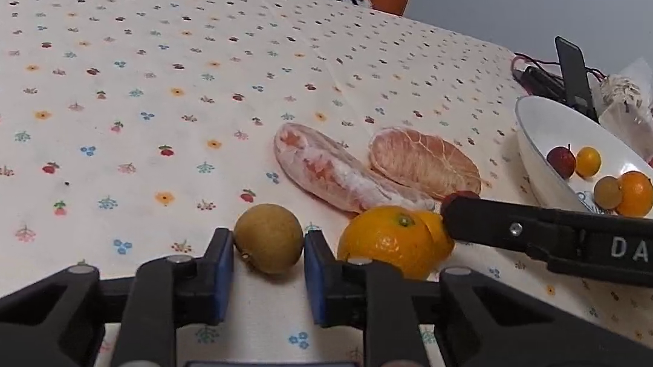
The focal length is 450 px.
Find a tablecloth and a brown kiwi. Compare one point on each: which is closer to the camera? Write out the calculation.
Tablecloth: pixel (95, 94), depth ≈ 23.0 cm
Brown kiwi: pixel (268, 240), depth ≈ 15.5 cm
Depths: 15.5 < 23.0
Closer to the camera: brown kiwi
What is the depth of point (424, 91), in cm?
36.3
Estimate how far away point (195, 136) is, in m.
0.225
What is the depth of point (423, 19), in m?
1.575
